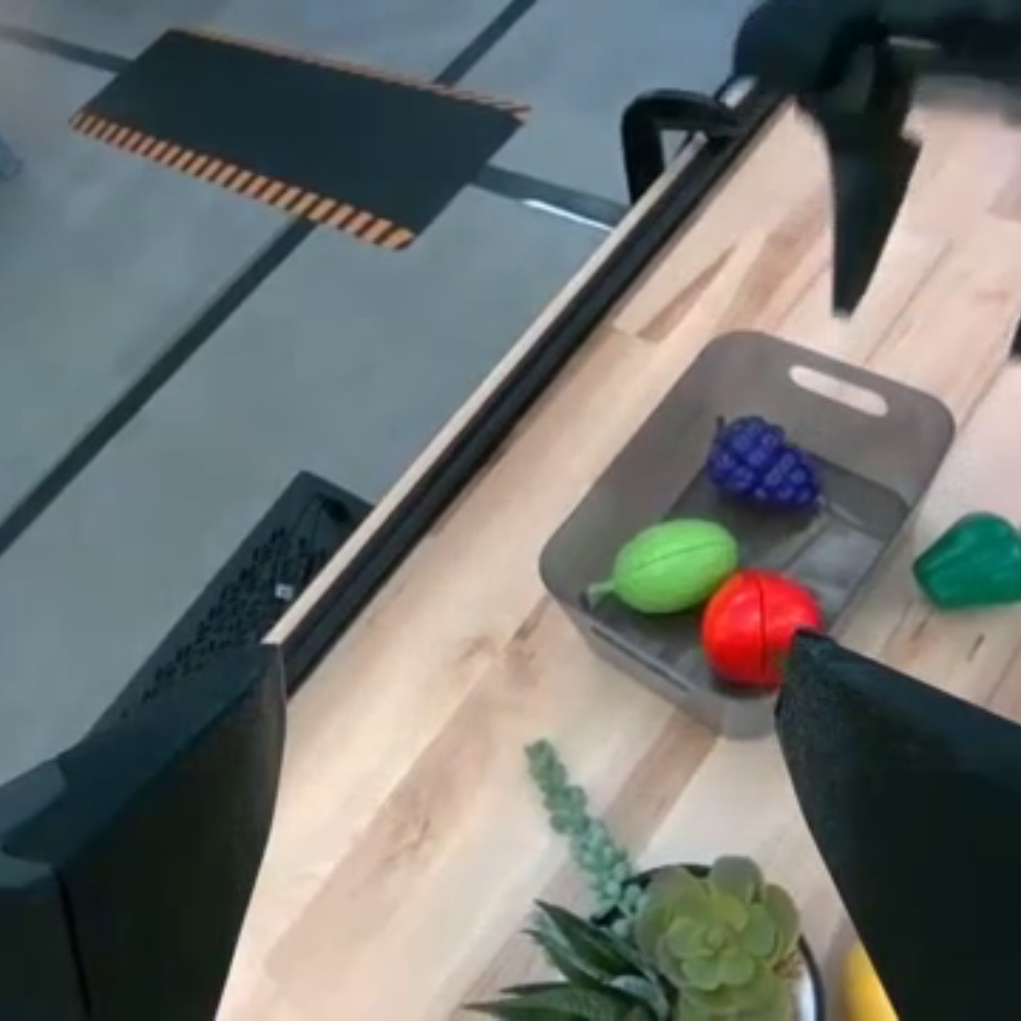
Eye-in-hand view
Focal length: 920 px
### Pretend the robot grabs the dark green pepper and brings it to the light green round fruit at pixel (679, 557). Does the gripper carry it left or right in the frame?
left

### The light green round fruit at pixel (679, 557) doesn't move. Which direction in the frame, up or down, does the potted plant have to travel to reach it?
up

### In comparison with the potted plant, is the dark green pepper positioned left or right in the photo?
right

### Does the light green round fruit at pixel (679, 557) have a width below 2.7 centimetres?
no

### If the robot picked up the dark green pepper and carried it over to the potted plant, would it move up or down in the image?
down

